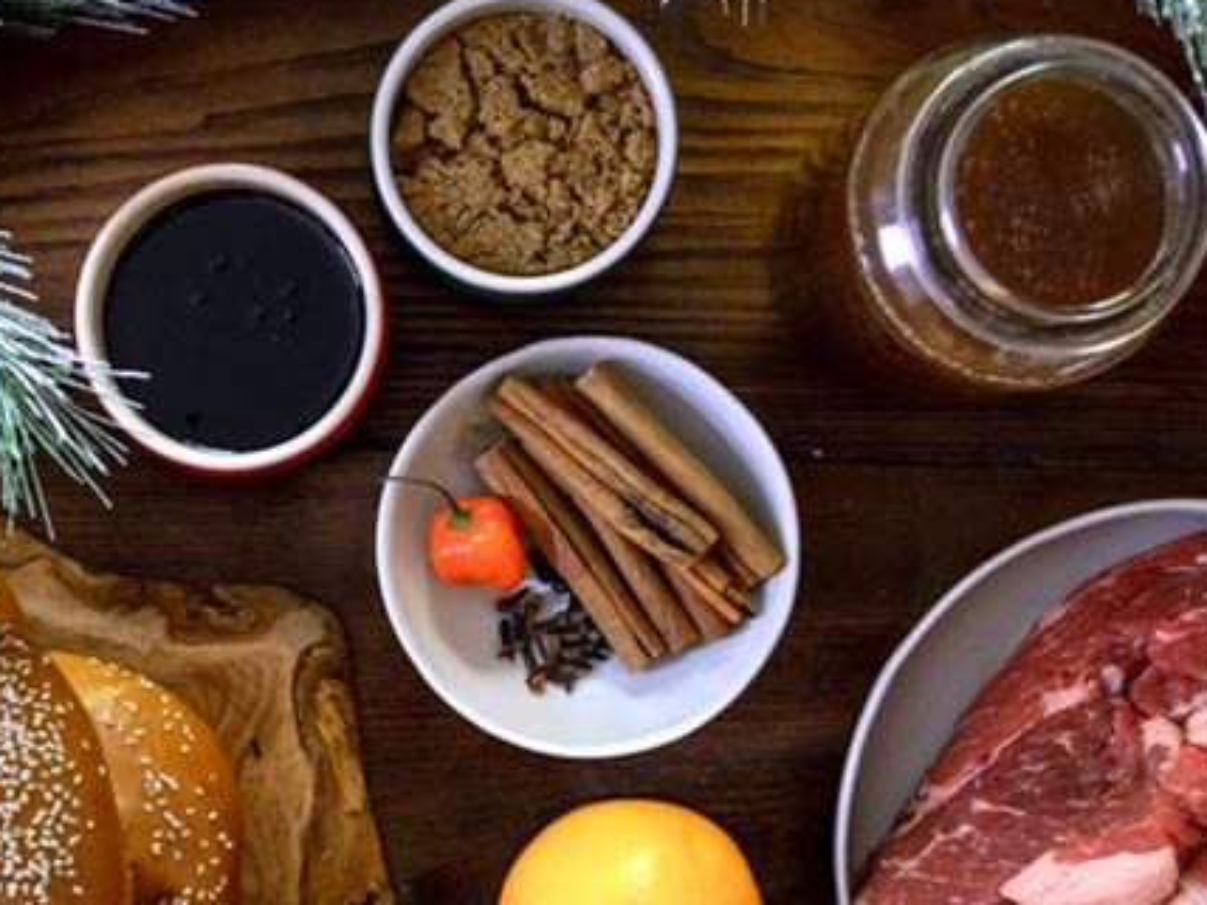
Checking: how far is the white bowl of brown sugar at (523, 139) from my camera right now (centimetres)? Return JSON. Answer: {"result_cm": 64.3}
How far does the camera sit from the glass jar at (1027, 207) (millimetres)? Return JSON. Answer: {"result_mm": 602}
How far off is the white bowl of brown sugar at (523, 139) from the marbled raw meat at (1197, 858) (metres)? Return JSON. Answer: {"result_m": 0.275}
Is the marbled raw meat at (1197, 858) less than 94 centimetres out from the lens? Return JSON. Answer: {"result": true}
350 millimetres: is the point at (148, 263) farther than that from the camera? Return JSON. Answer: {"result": true}
